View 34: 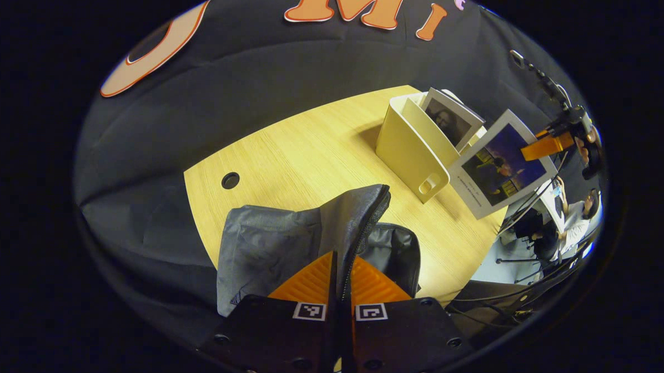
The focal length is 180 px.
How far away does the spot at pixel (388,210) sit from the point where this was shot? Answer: 0.401m.
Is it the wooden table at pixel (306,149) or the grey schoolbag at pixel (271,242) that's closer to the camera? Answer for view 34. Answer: The grey schoolbag.
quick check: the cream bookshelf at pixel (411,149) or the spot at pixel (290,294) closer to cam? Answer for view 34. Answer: The spot at pixel (290,294).
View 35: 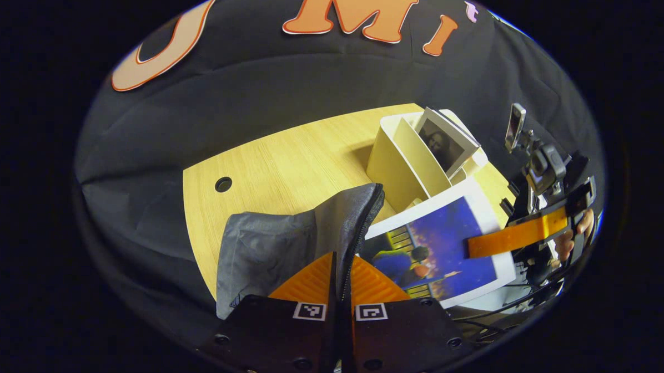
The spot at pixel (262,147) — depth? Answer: 0.519m.
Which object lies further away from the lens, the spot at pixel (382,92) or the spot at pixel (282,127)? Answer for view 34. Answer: The spot at pixel (382,92).
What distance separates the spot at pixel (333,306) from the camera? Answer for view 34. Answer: 0.069m.
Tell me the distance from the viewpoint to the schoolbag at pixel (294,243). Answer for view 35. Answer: 0.330m.
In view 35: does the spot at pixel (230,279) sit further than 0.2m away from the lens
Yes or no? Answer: Yes.
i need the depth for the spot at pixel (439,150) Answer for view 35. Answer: 0.373m.
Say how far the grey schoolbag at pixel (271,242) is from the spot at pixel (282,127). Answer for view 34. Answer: 0.395m.
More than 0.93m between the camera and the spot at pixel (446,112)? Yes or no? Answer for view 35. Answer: No.
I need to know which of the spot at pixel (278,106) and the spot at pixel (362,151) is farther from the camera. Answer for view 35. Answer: The spot at pixel (362,151).
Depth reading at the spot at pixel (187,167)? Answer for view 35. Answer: 0.446m.
